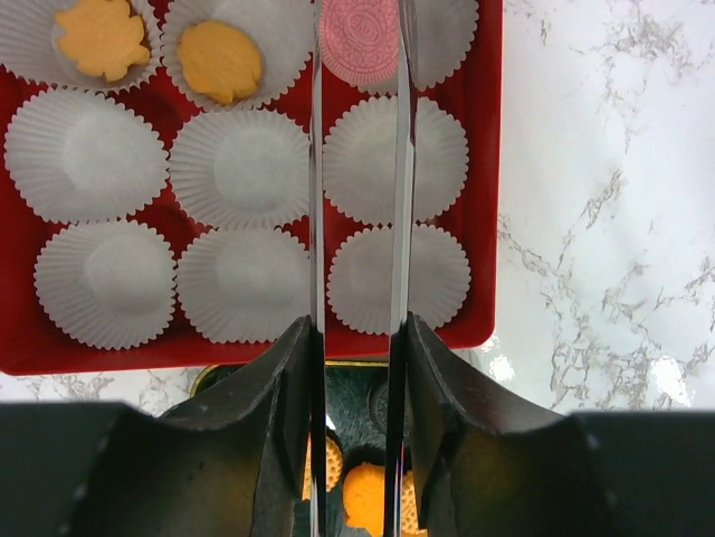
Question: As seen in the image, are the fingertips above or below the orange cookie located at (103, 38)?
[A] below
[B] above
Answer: [A]

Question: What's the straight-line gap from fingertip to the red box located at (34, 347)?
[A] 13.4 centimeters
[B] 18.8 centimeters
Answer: [B]

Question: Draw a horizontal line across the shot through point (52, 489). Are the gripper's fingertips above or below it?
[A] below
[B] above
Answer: [B]

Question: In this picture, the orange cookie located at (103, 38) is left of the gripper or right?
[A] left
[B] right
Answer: [A]

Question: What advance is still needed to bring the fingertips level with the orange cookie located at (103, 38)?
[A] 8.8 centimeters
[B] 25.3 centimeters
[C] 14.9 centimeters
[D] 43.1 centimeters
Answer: [C]

